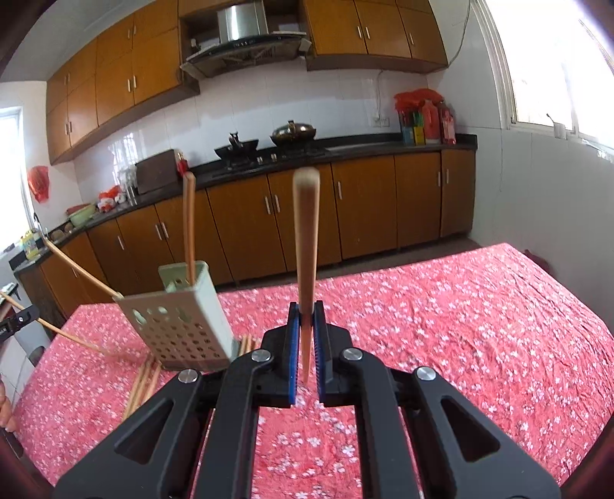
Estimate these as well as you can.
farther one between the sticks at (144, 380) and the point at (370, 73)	The point at (370, 73)
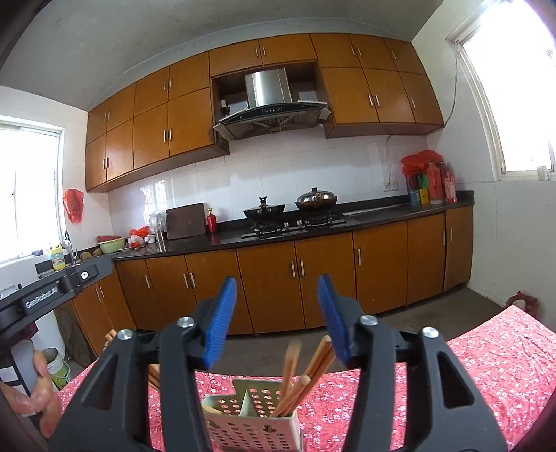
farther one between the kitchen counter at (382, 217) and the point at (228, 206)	The point at (228, 206)
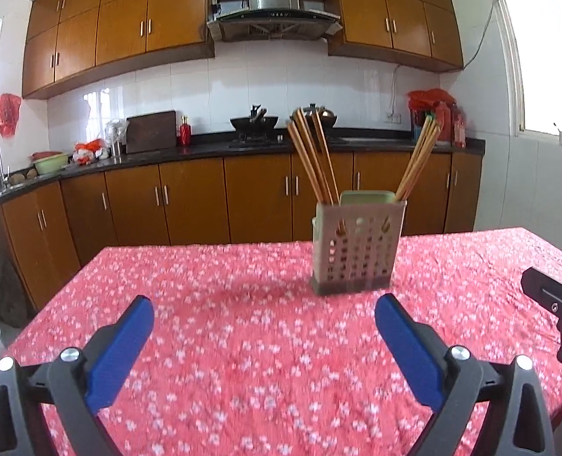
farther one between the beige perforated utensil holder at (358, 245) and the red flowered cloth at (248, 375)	The beige perforated utensil holder
